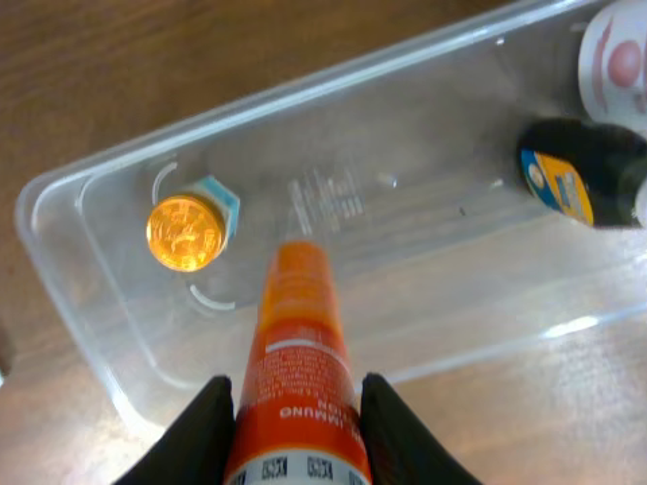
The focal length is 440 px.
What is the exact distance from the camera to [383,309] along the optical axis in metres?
0.30

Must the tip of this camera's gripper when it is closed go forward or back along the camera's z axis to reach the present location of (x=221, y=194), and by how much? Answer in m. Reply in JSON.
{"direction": "forward", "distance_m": 0.146}

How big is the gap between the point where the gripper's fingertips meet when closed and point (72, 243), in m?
0.16

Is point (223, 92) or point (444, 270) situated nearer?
point (223, 92)

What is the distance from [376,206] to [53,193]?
17.5 centimetres

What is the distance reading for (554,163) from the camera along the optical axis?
0.22 metres

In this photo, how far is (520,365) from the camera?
31.6 centimetres

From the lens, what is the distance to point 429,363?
1.024ft

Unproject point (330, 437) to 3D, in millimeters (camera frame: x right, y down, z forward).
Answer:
(1, 33, 75)

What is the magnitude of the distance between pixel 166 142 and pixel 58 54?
132 millimetres

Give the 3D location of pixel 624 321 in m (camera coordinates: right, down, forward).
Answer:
(0.207, 0.054, 0.309)

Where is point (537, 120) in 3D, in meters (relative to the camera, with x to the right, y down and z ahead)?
(0.125, -0.072, 0.263)

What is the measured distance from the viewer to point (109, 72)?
0.24m

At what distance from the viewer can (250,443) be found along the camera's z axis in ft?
0.25

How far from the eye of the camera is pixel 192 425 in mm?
70

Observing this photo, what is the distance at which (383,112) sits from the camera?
25.6cm

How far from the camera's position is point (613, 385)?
32.5cm

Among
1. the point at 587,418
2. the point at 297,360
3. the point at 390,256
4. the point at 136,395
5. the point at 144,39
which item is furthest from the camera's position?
the point at 587,418

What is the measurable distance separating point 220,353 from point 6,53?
22.2 centimetres

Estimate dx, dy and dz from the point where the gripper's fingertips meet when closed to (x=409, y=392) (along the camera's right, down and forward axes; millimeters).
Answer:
(67, 75, 224)

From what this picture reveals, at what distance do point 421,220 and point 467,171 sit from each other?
0.04 meters

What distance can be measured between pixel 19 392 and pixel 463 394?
1.054 feet

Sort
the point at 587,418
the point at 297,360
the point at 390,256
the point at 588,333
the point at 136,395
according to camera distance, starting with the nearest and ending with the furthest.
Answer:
1. the point at 297,360
2. the point at 136,395
3. the point at 390,256
4. the point at 588,333
5. the point at 587,418

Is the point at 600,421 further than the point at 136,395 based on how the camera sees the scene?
Yes

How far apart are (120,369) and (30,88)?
17.0 centimetres

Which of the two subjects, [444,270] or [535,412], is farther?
[535,412]

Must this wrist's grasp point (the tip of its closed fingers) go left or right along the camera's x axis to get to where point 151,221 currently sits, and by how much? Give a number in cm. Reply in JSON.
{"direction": "left", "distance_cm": 8.0}
